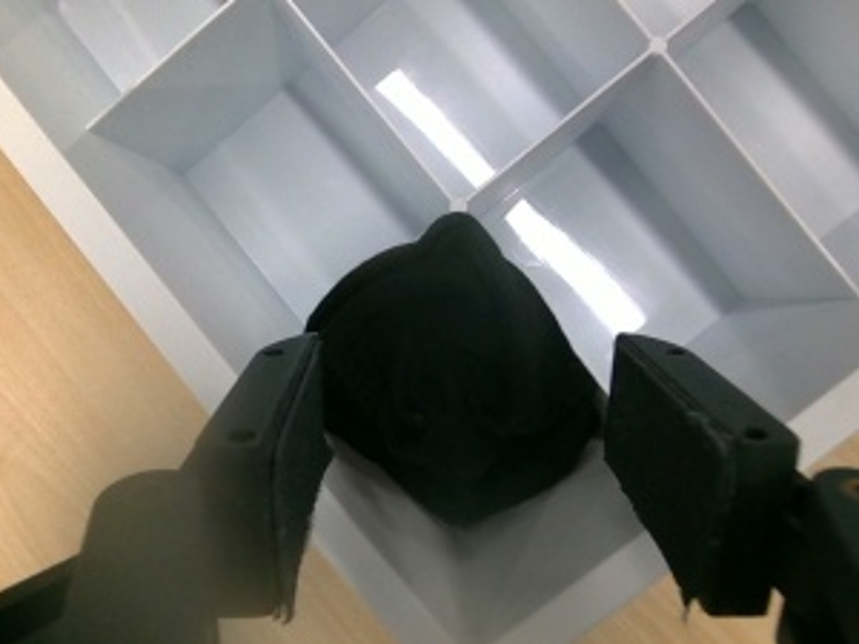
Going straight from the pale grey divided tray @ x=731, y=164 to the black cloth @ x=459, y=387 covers 85 millimetres.
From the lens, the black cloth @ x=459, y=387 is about 136 millimetres away.
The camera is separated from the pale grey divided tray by 148 millimetres.
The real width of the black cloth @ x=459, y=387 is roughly 53 millimetres.
